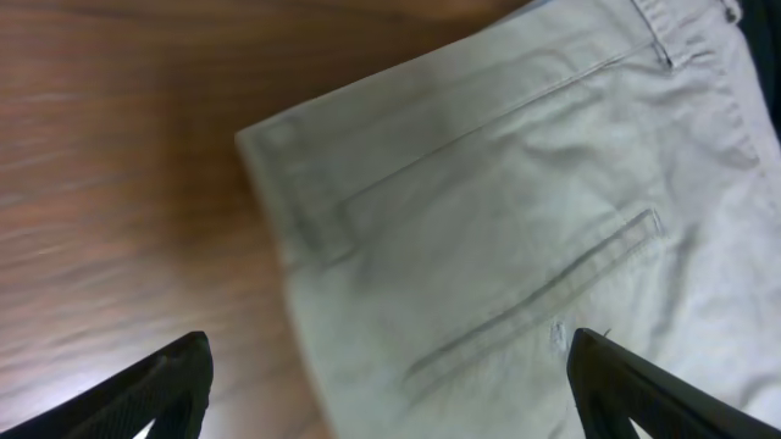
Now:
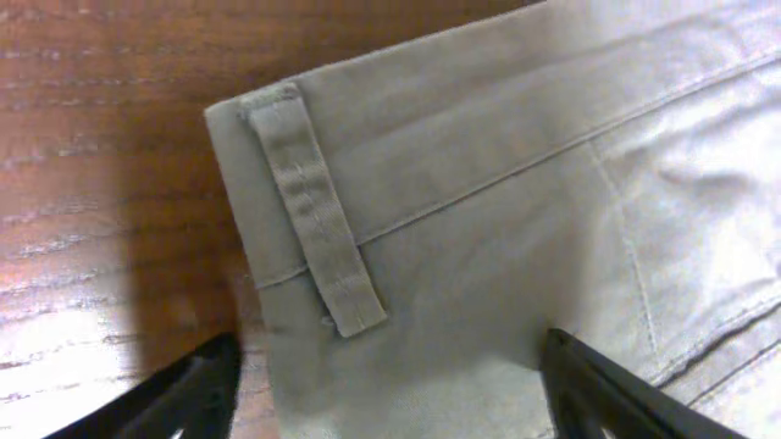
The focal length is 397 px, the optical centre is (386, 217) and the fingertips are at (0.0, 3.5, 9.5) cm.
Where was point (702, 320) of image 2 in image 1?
[567, 242]
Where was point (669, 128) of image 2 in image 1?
[529, 120]
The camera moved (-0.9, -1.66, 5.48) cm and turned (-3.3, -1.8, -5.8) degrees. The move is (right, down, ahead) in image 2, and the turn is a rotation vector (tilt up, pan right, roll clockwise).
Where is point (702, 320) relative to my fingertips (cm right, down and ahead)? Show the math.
Match in image 1: (567, 242)
Lens distortion: small
Corrected for the turn = (567, 242) rotated by (3.3, 1.8, 5.8) degrees = (579, 238)
Shift in x = 579 - 702 = -123 px
Pixels from centre = 579 - 386 = 193 px
Depth = (focal length × move right - pixels from centre × move ahead) / shift = (397 × (-0.9) - 193 × 5.48) / (-123) = (-357.3 - 1057.64) / (-123) = -1414.94 / (-123) = 11.5 cm
Right of the camera = (x - centre x) × depth / focal length = (702 - 386) × 11.5 / 397 = 9.2 cm
Down from the camera = (y - centre y) × depth / focal length = (320 - 217) × 11.5 / 397 = 3.0 cm
Offset = (right, down, depth) - fingertips = (9.2, 3.0, 11.5) - (0.0, 3.5, 9.5) = (9.2, -0.5, 2.0) cm
Between the fingers? no
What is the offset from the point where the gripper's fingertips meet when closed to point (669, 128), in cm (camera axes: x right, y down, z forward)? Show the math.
Match in image 1: (529, 120)
Lens distortion: small
Corrected for the turn = (529, 120) rotated by (3.3, 1.8, 5.8) degrees = (556, 110)
Shift in x = 556 - 669 = -113 px
Pixels from centre = 556 - 386 = 170 px
Depth = (focal length × move right - pixels from centre × move ahead) / shift = (397 × (-0.9) - 170 × 5.48) / (-113) = (-357.3 - 931.6) / (-113) = -1288.9 / (-113) = 11.4 cm
Right of the camera = (x - centre x) × depth / focal length = (669 - 386) × 11.4 / 397 = 8.1 cm
Down from the camera = (y - centre y) × depth / focal length = (128 - 217) × 11.4 / 397 = -2.6 cm
Offset = (right, down, depth) - fingertips = (8.1, -2.6, 11.4) - (0.0, 3.5, 9.5) = (8.1, -6.1, 1.9) cm
Between the fingers? no
